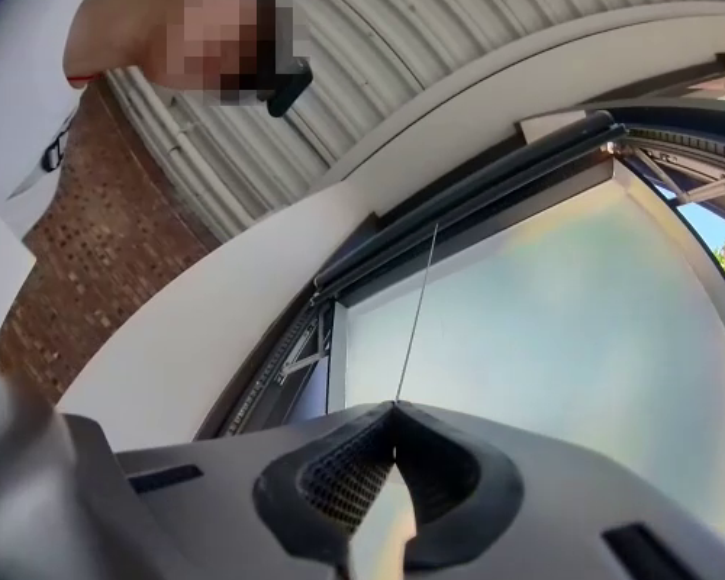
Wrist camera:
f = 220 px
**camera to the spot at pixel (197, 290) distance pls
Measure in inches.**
About 18.3 inches.

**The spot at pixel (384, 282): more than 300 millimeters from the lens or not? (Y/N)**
Y

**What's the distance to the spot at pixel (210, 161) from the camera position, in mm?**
About 1680 millimeters.

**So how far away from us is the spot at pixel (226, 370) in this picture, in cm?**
I'd say 44.7 centimeters.

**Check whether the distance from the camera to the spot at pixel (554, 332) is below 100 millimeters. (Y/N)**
N

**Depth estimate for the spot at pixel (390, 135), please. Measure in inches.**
It's 40.9 inches away.

